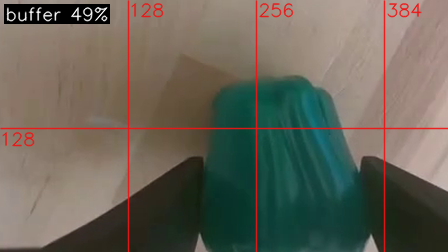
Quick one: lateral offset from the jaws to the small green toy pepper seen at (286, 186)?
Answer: Left 0.1 inches
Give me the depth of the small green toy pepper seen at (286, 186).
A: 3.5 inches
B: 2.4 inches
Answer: A
